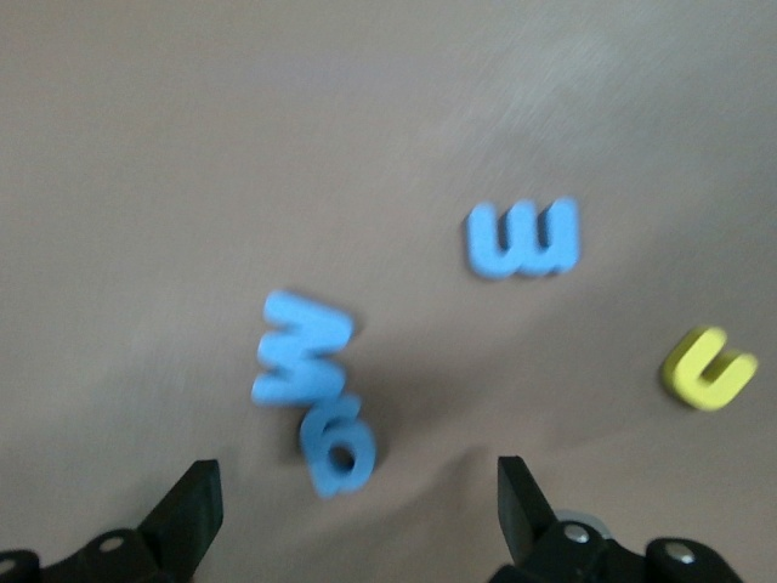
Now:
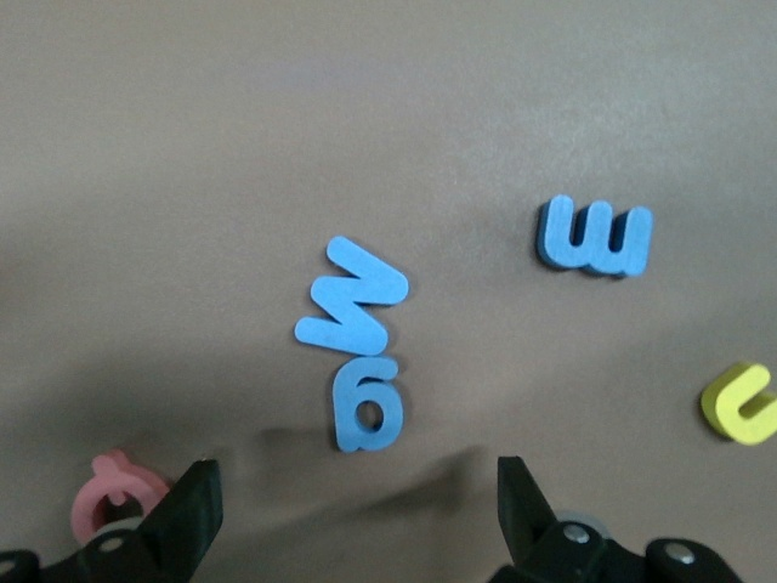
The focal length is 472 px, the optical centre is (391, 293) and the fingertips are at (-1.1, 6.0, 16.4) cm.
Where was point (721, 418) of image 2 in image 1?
[685, 388]
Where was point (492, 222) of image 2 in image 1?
[420, 245]
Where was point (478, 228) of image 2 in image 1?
[408, 254]
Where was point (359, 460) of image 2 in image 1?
[341, 502]
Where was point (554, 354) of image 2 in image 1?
[508, 360]
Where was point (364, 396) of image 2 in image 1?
[333, 439]
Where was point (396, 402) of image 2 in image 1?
[363, 439]
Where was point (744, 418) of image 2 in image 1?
[707, 383]
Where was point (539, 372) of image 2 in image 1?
[500, 378]
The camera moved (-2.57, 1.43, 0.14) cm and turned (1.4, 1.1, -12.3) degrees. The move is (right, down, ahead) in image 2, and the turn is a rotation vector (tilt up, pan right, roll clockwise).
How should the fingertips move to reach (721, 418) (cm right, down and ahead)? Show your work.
Same point in image 1: (685, 388)
Lens distortion: small
Corrected for the turn = (685, 388) rotated by (-1.4, -1.1, 12.3) degrees = (647, 458)
Parallax in x = 647 − 721 = -74 px
Pixels from centre = 647 − 391 = 256 px
Depth = (focal length × move right − pixels from centre × move ahead) / parallax = (472 × (-2.57) − 256 × 0.14) / (-74) = (-1213.04 − 35.84) / (-74) = -1248.88 / (-74) = 16.9 cm
Right of the camera ≈ 12.0 cm
Down from the camera ≈ 4.5 cm
Offset = (right, down, depth) − fingertips = (12.0, 4.5, 16.9) − (-1.1, 6.0, 16.4) = (13.1, -1.5, 0.5) cm
Is that point where the fingertips would close? no
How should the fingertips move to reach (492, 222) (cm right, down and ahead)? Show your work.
Same point in image 1: (420, 245)
Lens distortion: small
Corrected for the turn = (420, 245) rotated by (-1.4, -1.1, 12.3) degrees = (419, 263)
Parallax in x = 419 − 492 = -73 px
Pixels from centre = 419 − 391 = 28 px
Depth = (focal length × move right − pixels from centre × move ahead) / parallax = (472 × (-2.57) − 28 × 0.14) / (-73) = (-1213.04 − 3.92) / (-73) = -1216.96 / (-73) = 16.7 cm
Right of the camera = (x − centre x) × depth / focal length = (492 − 391) × 16.7 / 472 = 3.6 cm
Down from the camera = (y − centre y) × depth / focal length = (222 − 293) × 16.7 / 472 = -2.5 cm
Offset = (right, down, depth) − fingertips = (3.6, -2.5, 16.7) − (-1.1, 6.0, 16.4) = (4.7, -8.5, 0.3) cm
Is that point where the fingertips would close? no
